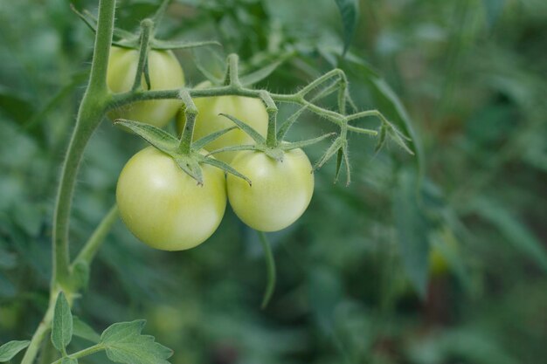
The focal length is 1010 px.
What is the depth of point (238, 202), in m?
0.462
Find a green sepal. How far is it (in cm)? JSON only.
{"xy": [150, 134], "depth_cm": 45.4}
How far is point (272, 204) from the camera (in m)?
0.458
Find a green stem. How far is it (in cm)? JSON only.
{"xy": [142, 53], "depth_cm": 45.6}
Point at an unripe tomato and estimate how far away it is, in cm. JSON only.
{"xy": [169, 202], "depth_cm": 44.8}
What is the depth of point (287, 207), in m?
0.461
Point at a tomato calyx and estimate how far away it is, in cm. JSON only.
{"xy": [178, 155], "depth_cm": 45.2}
